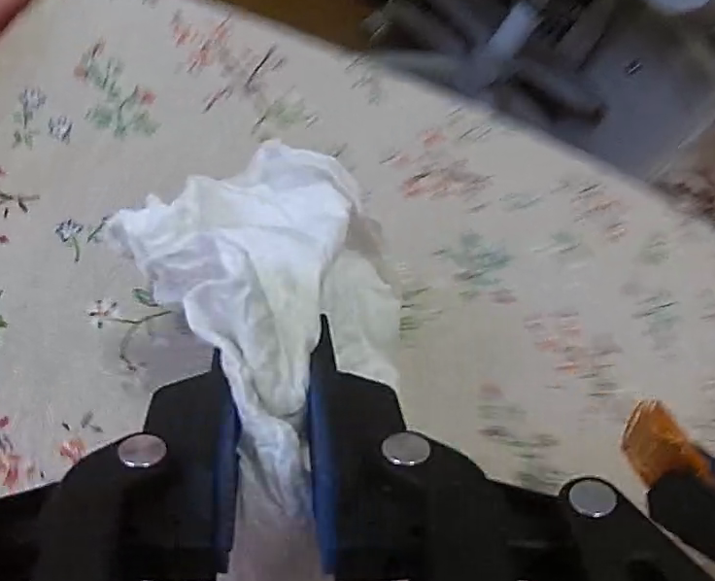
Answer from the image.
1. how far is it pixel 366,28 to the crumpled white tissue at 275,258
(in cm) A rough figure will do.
about 114 centimetres
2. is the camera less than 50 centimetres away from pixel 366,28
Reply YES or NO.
NO
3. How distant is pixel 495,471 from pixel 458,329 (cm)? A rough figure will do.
about 6 centimetres
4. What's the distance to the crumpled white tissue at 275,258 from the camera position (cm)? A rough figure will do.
about 11 centimetres
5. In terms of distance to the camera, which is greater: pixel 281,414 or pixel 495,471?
pixel 495,471
